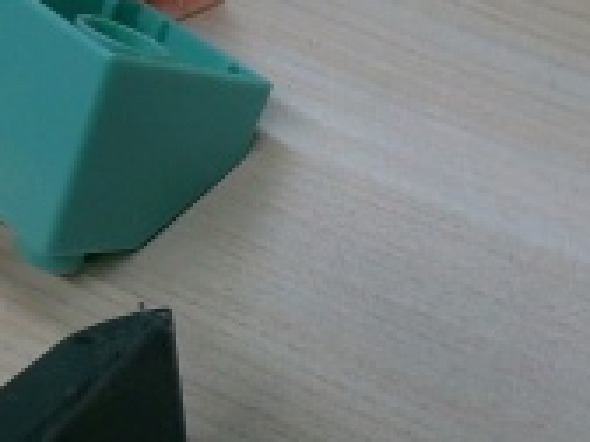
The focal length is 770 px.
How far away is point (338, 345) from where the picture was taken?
108 mm

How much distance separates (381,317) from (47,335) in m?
0.048

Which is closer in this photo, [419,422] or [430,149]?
[419,422]

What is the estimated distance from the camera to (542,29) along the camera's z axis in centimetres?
13.4

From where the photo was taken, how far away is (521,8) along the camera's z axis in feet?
0.453

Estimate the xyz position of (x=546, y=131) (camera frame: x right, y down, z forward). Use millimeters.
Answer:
(41, -15, 122)

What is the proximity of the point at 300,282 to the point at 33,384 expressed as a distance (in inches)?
1.94

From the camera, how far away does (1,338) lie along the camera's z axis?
11.8 cm

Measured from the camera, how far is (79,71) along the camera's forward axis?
4.06 inches

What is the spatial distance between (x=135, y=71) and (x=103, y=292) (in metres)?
0.034

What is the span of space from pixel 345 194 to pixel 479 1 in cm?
4.9

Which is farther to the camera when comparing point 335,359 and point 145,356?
point 335,359

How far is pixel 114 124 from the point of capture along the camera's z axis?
10.6 cm

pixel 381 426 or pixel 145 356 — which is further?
pixel 381 426

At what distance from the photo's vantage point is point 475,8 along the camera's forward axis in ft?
0.459

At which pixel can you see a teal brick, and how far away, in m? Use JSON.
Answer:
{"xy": [86, 128], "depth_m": 0.103}

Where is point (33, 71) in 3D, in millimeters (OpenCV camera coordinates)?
(-32, -19, 108)

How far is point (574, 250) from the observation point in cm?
10.9
